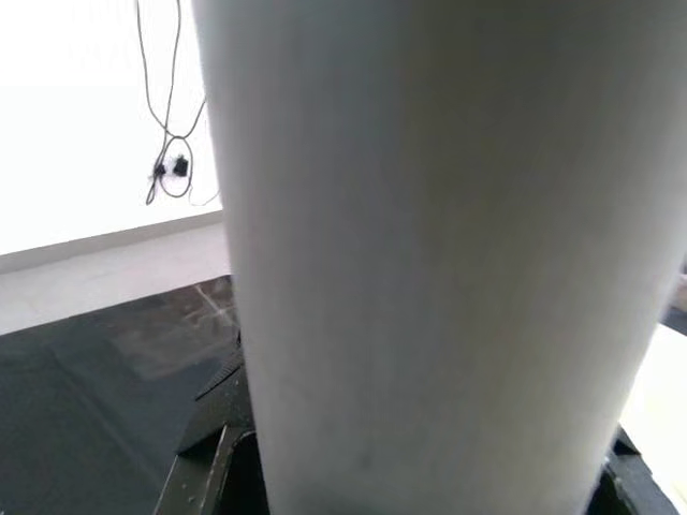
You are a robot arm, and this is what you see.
pixel (637, 485) camera depth: 62 mm
estimated depth of pixel (257, 453): 67 mm
distance camera to pixel (231, 99): 48 mm
pixel (512, 207) distance to camera: 43 mm
pixel (365, 138) z-depth: 43 mm
depth of pixel (234, 486): 62 mm
camera range to pixel (303, 387): 56 mm
